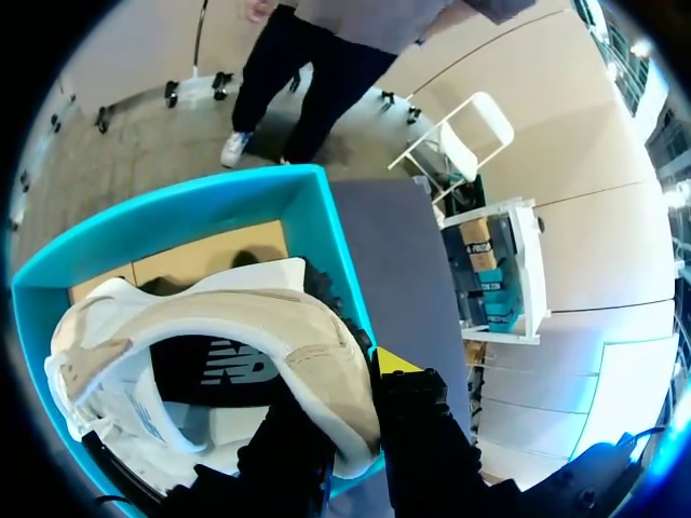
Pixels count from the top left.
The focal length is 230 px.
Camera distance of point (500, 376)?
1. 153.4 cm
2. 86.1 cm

1

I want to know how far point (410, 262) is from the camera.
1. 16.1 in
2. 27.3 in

1

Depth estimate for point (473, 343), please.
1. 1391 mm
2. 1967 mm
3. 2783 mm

1

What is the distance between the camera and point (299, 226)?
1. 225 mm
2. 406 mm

1

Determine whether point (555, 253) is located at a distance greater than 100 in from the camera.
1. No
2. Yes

1

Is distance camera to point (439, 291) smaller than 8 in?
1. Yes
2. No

2

